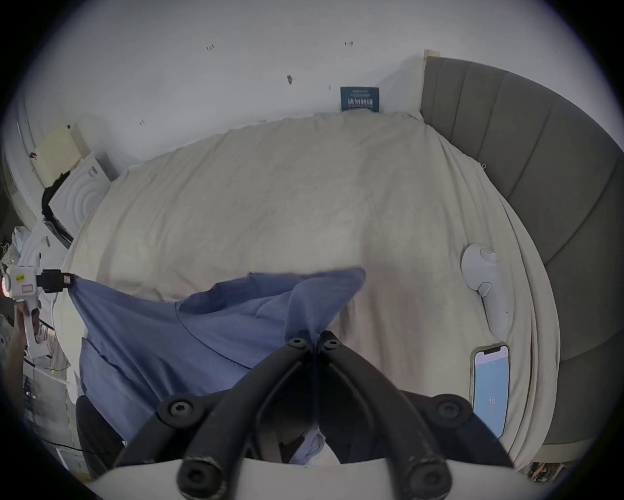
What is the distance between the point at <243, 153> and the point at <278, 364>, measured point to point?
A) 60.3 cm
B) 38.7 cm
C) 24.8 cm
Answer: A)
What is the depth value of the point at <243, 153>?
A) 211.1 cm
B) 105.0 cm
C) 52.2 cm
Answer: C)
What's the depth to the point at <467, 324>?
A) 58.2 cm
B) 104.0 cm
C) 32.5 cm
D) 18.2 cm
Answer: D)
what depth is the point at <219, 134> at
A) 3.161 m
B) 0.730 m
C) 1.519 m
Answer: B)
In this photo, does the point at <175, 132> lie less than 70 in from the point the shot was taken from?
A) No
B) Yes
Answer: B)
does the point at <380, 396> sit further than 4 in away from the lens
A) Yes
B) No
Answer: B)
